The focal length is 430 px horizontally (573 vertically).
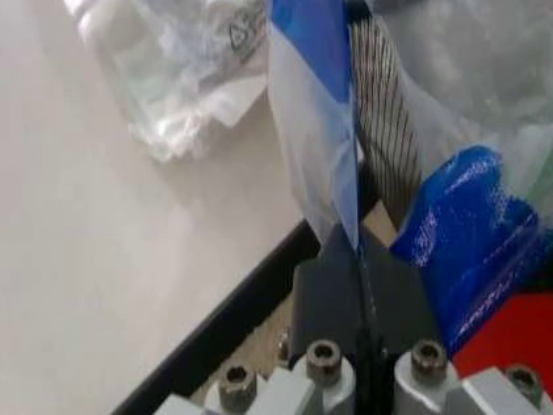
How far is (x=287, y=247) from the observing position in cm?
52.4

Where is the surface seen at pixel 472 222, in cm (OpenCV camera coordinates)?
(5.8, 0.3, 12.2)

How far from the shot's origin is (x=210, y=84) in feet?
1.30

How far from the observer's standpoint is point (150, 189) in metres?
0.46

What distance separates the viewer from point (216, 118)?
0.40m

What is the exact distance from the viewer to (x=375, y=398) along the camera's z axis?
0.09 meters

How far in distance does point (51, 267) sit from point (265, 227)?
222 millimetres

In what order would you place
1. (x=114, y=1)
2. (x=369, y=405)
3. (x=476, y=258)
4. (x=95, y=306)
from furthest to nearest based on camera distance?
1. (x=95, y=306)
2. (x=114, y=1)
3. (x=476, y=258)
4. (x=369, y=405)

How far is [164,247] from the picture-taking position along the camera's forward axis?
47.4cm

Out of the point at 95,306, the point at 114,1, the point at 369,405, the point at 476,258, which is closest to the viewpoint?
the point at 369,405

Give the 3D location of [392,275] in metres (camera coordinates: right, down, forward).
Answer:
(0.031, 0.014, 0.113)

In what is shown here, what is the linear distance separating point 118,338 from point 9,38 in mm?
235

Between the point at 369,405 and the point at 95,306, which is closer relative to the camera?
the point at 369,405

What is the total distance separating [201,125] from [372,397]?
0.33m

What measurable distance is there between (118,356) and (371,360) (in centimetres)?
43.6

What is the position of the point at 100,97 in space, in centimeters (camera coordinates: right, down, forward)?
(-16.5, -7.7, 42.8)

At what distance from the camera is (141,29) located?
37.7cm

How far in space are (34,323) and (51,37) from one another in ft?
0.68

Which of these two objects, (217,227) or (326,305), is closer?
(326,305)

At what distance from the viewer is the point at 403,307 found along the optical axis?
101mm

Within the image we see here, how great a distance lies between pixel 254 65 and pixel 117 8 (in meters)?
0.12

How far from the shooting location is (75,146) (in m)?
0.43
